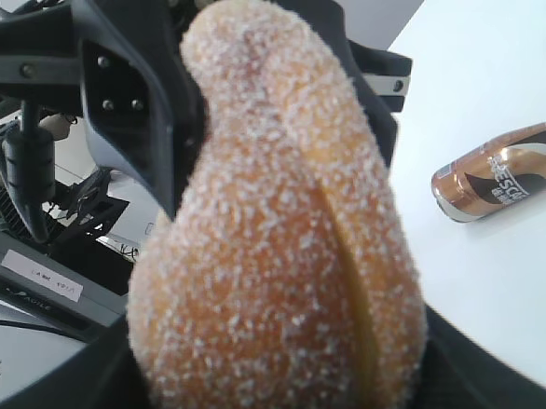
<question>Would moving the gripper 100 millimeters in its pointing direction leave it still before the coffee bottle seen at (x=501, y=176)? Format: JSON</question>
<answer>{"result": true}</answer>
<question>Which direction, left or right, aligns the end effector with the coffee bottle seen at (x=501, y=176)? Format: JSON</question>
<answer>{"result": "right"}</answer>
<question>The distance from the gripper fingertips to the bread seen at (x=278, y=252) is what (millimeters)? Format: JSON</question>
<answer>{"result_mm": 54}</answer>
